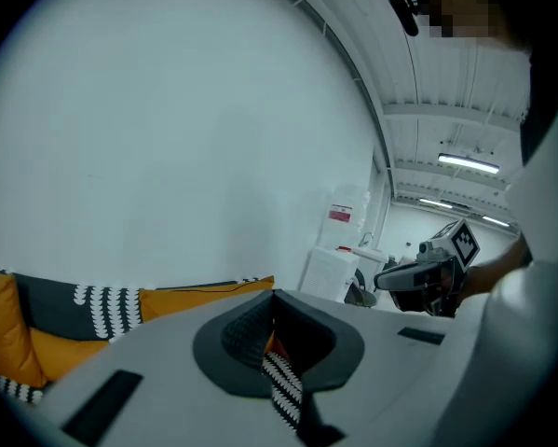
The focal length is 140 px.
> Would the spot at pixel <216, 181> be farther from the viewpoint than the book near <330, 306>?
Not in view.
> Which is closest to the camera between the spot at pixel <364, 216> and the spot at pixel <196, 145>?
The spot at pixel <196, 145>.
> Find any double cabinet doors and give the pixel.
Not visible.
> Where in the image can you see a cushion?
<207, 297>
